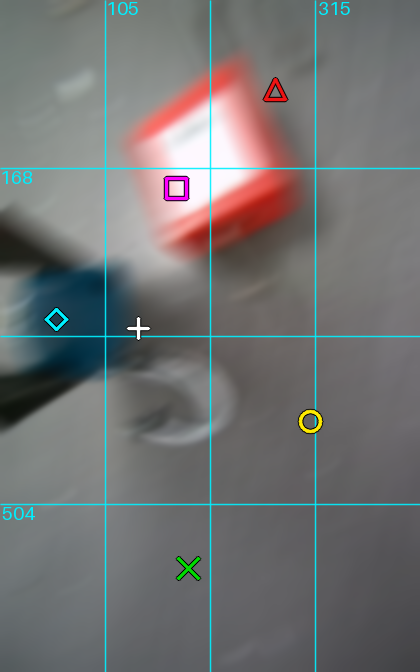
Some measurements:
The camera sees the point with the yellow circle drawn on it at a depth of 0.083 m.
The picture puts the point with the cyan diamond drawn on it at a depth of 0.078 m.
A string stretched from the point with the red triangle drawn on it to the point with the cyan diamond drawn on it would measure 0.110 m.
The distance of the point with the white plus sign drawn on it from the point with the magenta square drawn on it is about 0.059 m.
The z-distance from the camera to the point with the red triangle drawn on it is 0.086 m.
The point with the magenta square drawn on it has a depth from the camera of 0.077 m.
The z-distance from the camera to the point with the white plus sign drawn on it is 0.108 m.
